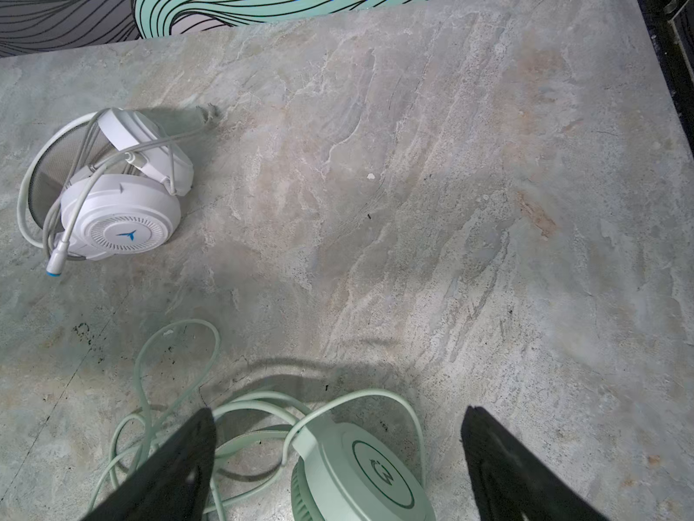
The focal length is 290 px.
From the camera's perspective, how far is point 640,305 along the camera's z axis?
265 mm

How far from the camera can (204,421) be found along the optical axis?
9.2 centimetres

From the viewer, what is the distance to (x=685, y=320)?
0.847ft

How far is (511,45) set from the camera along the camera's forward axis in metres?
0.360

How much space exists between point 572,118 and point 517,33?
129mm

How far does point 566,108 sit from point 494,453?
385 mm

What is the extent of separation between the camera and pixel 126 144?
0.268 metres

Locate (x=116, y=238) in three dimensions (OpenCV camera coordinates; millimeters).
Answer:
(-232, -21, 286)

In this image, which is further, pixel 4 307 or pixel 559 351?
pixel 4 307

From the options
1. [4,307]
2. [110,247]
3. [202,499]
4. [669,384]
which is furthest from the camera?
[4,307]

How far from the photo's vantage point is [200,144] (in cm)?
37.8

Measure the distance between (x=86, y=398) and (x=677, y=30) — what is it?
2.601 feet

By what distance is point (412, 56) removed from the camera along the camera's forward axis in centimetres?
37.4

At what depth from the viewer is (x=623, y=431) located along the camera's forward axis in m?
0.242

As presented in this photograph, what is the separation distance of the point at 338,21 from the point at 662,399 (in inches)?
20.60

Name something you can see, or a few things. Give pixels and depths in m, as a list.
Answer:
- white headphones (113, 195): 0.257 m
- mint earcup (361, 474): 0.184 m

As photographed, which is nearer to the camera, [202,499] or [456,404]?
[202,499]

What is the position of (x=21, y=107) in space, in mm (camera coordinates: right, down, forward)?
(-515, -225, 444)
